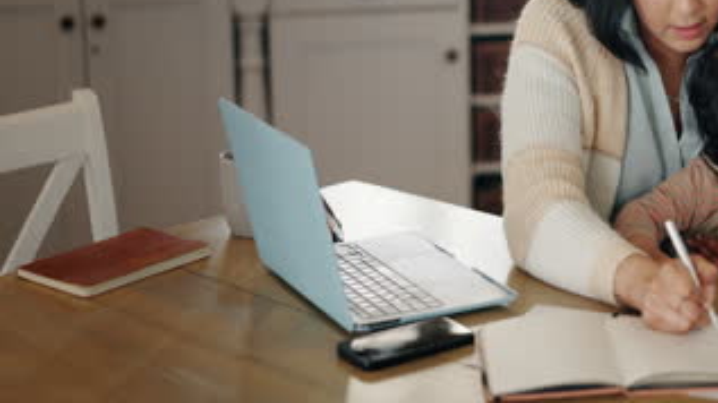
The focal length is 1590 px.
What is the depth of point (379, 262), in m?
1.98
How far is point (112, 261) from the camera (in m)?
2.14
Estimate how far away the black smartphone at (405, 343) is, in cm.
183.1
